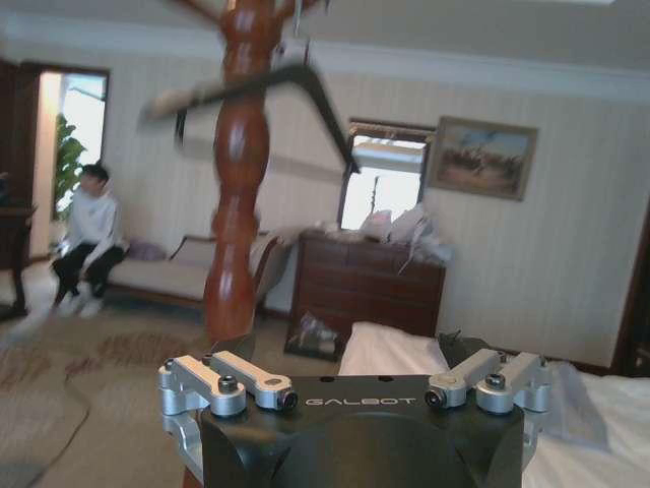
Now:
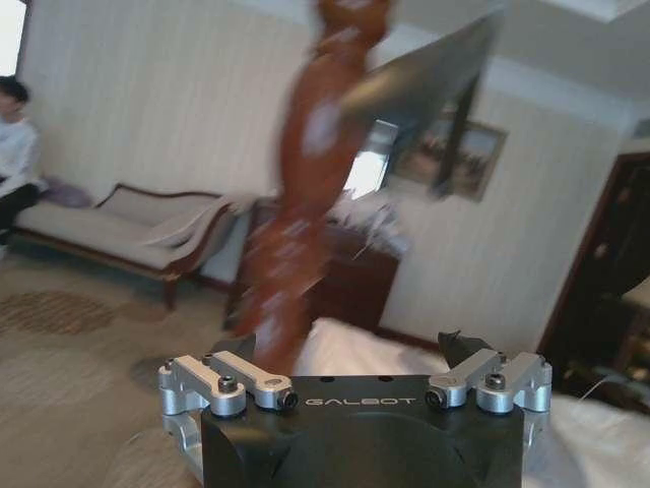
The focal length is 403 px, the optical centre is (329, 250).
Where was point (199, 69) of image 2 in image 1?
hidden
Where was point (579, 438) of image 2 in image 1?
[620, 409]
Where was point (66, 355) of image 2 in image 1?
[151, 381]
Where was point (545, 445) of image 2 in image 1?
[562, 405]
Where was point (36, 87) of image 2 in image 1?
[114, 166]
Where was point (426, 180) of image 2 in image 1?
[463, 189]
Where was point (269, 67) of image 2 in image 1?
[300, 113]
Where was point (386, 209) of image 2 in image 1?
[423, 222]
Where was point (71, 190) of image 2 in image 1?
[148, 247]
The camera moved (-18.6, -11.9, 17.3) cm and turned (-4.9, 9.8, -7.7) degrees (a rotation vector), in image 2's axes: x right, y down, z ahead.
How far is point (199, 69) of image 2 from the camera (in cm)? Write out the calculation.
Match in image 1: hidden, so can't triangulate
Depth by eye ~ 319.1 cm
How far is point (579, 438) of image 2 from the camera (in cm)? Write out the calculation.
Match in image 1: (620, 409)
Lens distortion: small
With the camera's turn undone = (620, 409) rotated by (4.9, -9.8, 7.7) degrees = (501, 386)
Parallax in x = 501 - 579 = -78 px
Pixels from centre = 501 - 329 = 172 px
Depth = (focal length * move right - pixels from centre * move ahead) / parallax = (403 * (-18.6) - 172 * 17.3) / (-78) = (-7495.8 - 2975.6) / (-78) = -10471.4 / (-78) = 134.2 cm
